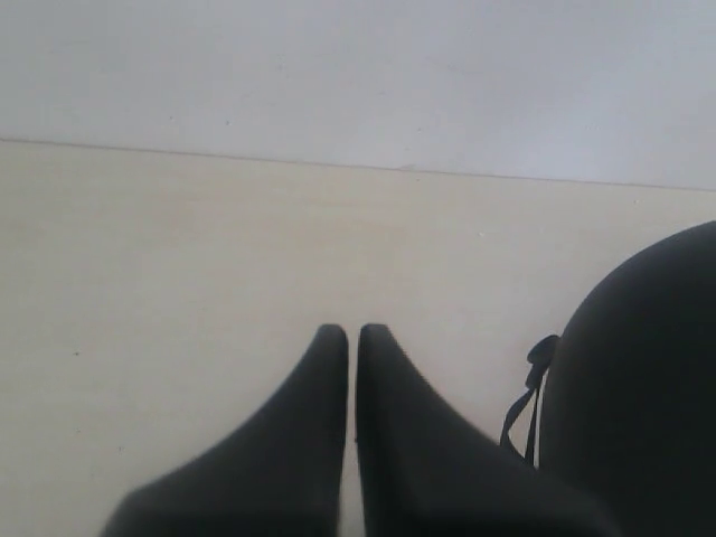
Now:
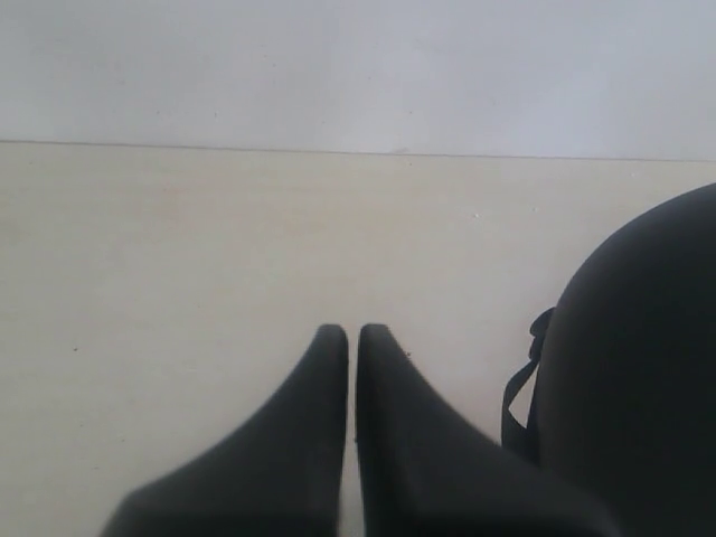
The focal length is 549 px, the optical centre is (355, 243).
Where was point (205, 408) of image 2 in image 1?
[203, 417]
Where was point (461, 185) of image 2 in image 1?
[468, 203]
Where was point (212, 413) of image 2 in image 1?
[209, 422]
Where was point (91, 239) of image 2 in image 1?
[97, 242]
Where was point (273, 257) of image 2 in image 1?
[278, 268]
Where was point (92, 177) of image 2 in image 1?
[101, 179]
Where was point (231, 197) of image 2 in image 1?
[238, 205]
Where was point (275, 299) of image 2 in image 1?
[278, 309]
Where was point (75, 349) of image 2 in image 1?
[76, 351]
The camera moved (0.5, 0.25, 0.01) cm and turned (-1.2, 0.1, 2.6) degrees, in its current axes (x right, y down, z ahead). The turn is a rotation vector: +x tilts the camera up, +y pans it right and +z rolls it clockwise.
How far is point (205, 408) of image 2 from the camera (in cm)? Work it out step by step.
Match in image 1: (203, 417)
Lens distortion: small
Corrected for the turn = (203, 417) rotated by (1.2, -0.1, -2.6) degrees = (211, 411)
Disparity in x = 211 - 205 = 6 px, too small to triangulate
Estimated depth ~ 43.2 cm
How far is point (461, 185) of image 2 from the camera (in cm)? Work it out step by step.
Match in image 1: (468, 203)
Lens distortion: small
Corrected for the turn = (468, 203) rotated by (1.2, -0.1, -2.6) degrees = (465, 186)
Disparity in x = 465 - 461 = 4 px, too small to triangulate
Estimated depth ~ 67.6 cm
